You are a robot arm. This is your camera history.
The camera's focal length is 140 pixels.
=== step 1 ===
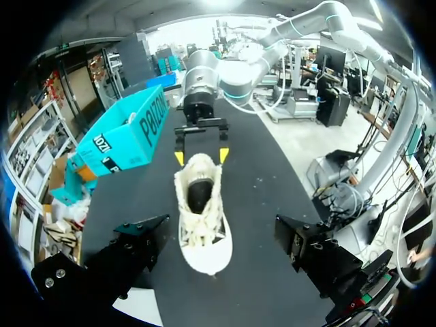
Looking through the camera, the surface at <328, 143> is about 145.3 cm away.
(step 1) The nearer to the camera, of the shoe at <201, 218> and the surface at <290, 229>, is the surface at <290, 229>.
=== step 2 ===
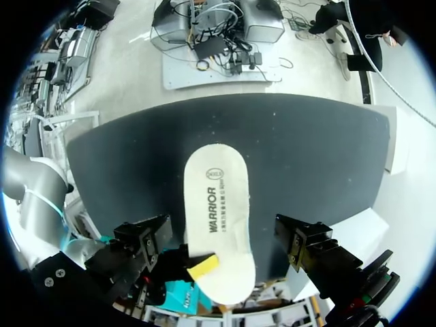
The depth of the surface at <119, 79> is 82.9 cm.
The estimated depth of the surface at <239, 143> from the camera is 27.4 cm.
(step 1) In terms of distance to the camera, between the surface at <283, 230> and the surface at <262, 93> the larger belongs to the surface at <262, 93>.
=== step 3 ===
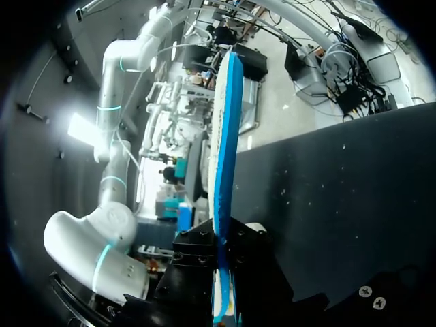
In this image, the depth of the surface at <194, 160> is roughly 164.6 cm.
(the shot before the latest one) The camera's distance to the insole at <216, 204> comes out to 14.5 cm.
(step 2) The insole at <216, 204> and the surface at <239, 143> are 15.9 cm apart.
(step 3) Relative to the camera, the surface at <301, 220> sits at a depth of 19.8 cm.
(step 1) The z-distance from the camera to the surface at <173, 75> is 118.1 cm.
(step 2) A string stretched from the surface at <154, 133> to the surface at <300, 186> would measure 34.4 cm.
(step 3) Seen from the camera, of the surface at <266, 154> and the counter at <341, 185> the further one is the surface at <266, 154>.
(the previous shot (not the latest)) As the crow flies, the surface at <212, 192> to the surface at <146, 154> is 21.9 cm.
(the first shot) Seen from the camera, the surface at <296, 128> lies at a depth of 168.5 cm.
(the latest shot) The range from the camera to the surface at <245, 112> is 204.3 cm.
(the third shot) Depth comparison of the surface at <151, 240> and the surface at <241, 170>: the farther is the surface at <151, 240>.
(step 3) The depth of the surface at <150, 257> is 296.6 cm.
